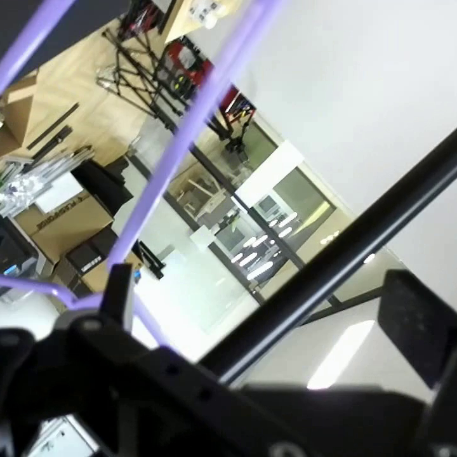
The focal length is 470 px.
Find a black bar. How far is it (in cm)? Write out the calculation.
Pixel: (367, 231)
Endpoints: (386, 191), (412, 219)
Span in the image = sqrt((412 - 386)^2 + (219 - 191)^2) = 38 px
Actual span: about 2.2 cm
Distance from the camera = focal length * actual span / span in the image = 470 * 2.2 / 38 = 27.2 cm
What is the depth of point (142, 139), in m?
4.80
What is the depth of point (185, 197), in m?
4.84
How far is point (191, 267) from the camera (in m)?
4.80
